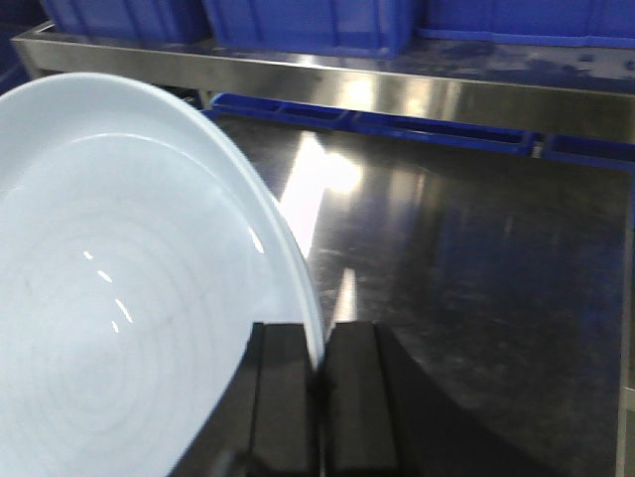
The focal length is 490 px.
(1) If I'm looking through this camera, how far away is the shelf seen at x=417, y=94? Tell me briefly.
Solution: It's 593 millimeters away.
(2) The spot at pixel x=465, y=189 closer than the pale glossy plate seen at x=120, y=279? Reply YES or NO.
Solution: NO
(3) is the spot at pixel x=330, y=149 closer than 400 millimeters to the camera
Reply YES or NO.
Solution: NO
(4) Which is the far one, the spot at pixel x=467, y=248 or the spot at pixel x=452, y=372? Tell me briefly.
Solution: The more distant is the spot at pixel x=467, y=248.
